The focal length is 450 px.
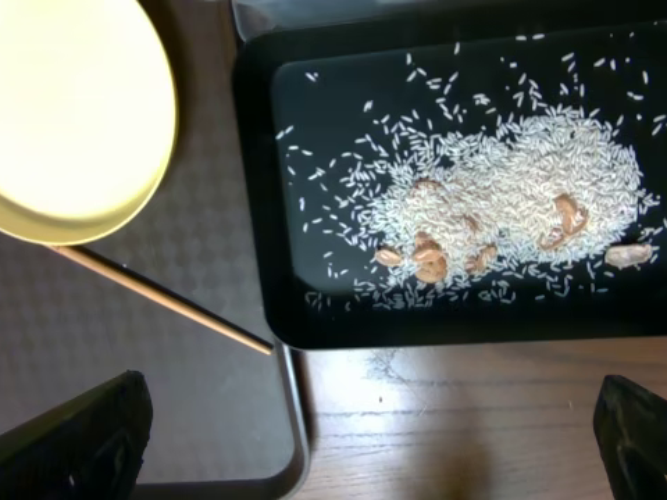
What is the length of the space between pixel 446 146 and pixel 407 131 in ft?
0.086

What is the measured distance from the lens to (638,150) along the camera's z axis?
259 mm

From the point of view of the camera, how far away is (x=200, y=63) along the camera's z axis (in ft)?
0.963

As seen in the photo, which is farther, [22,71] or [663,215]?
[22,71]

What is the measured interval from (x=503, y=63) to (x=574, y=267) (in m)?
0.136

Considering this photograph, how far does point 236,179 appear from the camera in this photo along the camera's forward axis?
306mm

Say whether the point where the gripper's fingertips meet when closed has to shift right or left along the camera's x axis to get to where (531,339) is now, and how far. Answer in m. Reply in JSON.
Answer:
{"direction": "right", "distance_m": 0.118}

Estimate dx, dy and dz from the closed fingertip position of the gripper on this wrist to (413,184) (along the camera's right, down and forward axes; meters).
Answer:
(0.045, -0.077, 0.192)

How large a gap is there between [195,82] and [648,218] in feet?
0.986

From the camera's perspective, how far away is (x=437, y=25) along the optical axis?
0.829ft

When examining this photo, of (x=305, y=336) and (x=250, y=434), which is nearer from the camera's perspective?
(x=305, y=336)

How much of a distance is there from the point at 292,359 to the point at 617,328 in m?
0.216

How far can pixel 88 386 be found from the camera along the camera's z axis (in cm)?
36.5

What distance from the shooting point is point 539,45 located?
0.839 feet

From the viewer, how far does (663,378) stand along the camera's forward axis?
29.1cm

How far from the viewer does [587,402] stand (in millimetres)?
304

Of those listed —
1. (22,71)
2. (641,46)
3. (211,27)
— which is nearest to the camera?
(641,46)

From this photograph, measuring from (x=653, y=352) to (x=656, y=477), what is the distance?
0.264 meters

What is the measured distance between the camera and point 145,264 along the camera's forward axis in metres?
0.332

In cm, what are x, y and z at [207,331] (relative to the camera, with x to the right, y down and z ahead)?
(-9.1, 5.9, 33.6)

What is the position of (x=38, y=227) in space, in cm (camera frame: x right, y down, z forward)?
(-20.8, -1.6, 33.3)

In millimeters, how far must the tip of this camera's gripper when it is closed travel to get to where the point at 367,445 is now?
272

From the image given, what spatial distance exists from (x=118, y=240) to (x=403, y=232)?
0.662 ft

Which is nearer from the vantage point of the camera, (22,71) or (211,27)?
(211,27)

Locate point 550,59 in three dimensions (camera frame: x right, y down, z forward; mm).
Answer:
(129, -113, 256)

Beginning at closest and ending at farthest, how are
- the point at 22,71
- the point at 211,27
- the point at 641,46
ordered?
the point at 641,46
the point at 211,27
the point at 22,71

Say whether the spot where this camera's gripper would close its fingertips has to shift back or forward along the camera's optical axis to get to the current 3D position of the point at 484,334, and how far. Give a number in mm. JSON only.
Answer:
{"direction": "forward", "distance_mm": 191}
